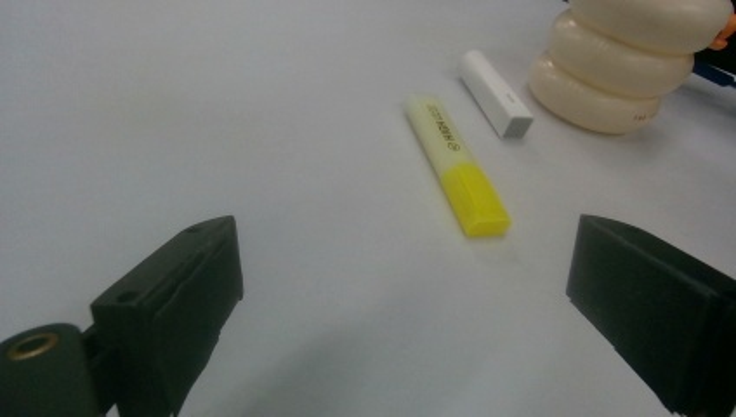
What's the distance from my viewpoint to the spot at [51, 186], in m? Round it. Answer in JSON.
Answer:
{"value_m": 0.17}
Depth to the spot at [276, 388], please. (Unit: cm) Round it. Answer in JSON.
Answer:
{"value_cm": 13}
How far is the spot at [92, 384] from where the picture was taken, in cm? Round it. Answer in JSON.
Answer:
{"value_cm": 5}
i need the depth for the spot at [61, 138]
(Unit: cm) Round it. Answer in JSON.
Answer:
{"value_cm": 19}
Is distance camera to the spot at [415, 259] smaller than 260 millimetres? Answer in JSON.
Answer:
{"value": true}
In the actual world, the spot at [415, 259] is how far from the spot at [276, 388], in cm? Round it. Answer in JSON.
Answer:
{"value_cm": 8}
